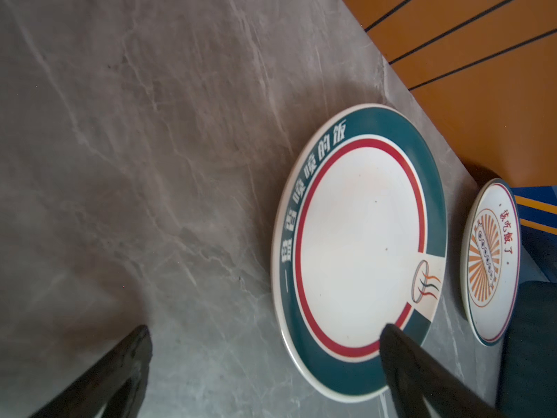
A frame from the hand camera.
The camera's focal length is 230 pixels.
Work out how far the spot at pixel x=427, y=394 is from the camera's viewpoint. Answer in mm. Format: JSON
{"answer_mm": 75}
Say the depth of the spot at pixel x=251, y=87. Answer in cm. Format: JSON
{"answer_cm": 12.5}
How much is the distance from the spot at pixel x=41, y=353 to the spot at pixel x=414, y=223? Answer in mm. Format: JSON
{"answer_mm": 242}
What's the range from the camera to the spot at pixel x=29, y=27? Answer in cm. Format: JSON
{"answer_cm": 7.7}
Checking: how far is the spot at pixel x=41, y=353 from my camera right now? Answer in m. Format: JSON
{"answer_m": 0.082}
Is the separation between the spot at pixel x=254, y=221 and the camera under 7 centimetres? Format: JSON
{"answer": false}
